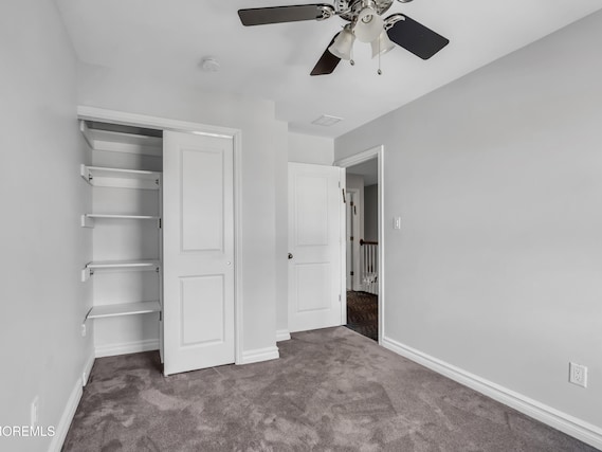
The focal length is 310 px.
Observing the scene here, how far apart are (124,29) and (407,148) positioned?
8.39 feet

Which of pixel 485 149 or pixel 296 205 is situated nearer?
pixel 485 149

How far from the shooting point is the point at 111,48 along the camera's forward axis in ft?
7.07

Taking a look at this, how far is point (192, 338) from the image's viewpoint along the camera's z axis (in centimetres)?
269

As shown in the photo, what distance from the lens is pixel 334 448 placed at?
1760 mm

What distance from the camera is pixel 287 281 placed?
359cm

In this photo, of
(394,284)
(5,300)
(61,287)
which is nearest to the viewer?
(5,300)

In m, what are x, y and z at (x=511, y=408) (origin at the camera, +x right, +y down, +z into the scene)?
(1.46, 1.27, 2.23)

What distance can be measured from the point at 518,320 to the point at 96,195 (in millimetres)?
3760

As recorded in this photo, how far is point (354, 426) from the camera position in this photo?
1.97 m

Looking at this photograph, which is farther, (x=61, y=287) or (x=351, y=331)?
(x=351, y=331)

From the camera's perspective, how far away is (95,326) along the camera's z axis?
297 centimetres

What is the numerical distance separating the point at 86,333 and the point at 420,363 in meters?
2.97

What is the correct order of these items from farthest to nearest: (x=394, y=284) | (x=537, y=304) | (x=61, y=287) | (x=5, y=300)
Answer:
(x=394, y=284)
(x=537, y=304)
(x=61, y=287)
(x=5, y=300)

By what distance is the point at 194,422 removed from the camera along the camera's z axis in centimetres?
196

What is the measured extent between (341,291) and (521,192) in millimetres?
2383

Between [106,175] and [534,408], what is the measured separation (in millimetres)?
3944

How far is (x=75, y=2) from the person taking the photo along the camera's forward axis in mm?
1707

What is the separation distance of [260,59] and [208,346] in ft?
8.02

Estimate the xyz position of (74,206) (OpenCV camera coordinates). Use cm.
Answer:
(-164, -14, 216)

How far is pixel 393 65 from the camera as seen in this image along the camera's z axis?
2.43 meters

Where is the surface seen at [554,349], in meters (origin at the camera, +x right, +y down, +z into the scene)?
(1.62, 0.79, 2.06)

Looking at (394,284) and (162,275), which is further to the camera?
(394,284)
